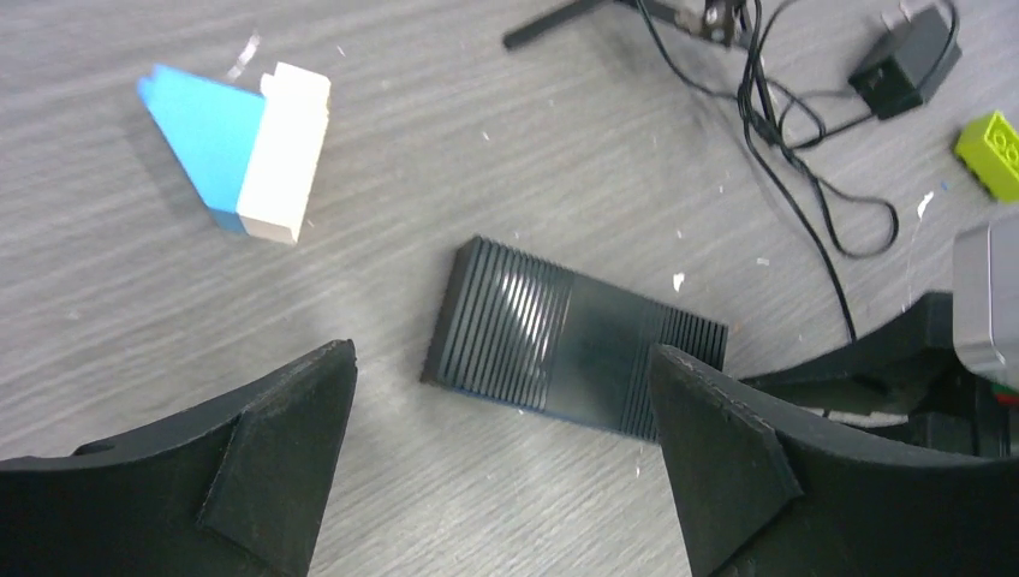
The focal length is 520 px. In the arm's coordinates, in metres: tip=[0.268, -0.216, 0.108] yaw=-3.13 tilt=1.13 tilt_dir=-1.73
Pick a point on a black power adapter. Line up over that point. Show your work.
Black power adapter: pixel (897, 78)
Going straight down, the gripper lands at: (446, 370)
Error right in the picture: about 0.299 m
Error up in the picture: about 0.199 m
Picture right, in the arm's axes = (cos(yaw), sin(yaw)) = (cos(-3.13), sin(-3.13)) = (-1.000, -0.012)
Picture up, in the arm's axes = (-sin(yaw), cos(yaw)) = (0.012, -1.000)
Move = error right * picture right + error up * picture up = 0.299 * (-1.000, -0.012) + 0.199 * (0.012, -1.000) = (-0.297, -0.203) m
Goal = tip + move = (0.268, -0.216) + (-0.297, -0.203) = (-0.029, -0.419) m
Distance to move = sqrt((-0.297)^2 + (-0.203)^2) = 0.360 m
Already lined up (within 0.02 m)? 0.360 >= 0.02, so no
